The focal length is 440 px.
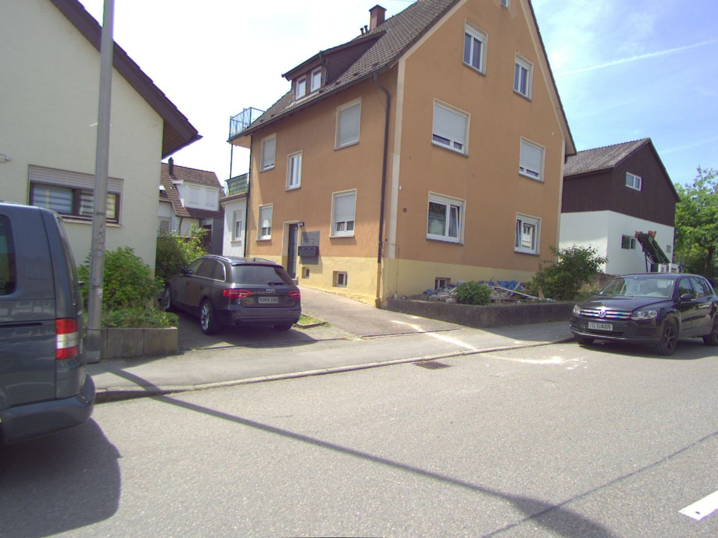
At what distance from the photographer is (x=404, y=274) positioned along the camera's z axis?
13.3 meters

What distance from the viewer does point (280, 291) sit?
819 cm

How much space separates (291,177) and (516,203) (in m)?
8.72

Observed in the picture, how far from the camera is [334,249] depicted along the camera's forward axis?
47.6ft

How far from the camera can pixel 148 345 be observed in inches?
260

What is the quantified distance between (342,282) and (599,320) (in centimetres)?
754

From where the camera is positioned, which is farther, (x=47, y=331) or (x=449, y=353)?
(x=449, y=353)

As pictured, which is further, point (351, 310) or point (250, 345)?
point (351, 310)

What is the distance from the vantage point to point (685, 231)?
28935mm

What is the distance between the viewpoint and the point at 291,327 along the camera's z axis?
9111 mm

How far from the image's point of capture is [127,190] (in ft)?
31.4

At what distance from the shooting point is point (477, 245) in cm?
1561

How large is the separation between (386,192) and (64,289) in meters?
10.3

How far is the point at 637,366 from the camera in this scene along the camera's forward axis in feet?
24.5

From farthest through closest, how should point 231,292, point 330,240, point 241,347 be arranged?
1. point 330,240
2. point 231,292
3. point 241,347

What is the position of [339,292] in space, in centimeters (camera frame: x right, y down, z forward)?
(-65, 73, 1423)

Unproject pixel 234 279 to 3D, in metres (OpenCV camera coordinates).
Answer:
(-2.21, 0.17, 7.77)

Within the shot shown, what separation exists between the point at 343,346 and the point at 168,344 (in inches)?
116

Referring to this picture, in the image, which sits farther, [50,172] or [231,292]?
[50,172]

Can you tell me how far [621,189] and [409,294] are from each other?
1775cm

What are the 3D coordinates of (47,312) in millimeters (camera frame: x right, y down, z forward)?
(-2190, 296, 2998)

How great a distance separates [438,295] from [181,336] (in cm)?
697

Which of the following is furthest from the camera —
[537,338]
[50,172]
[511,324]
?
[511,324]
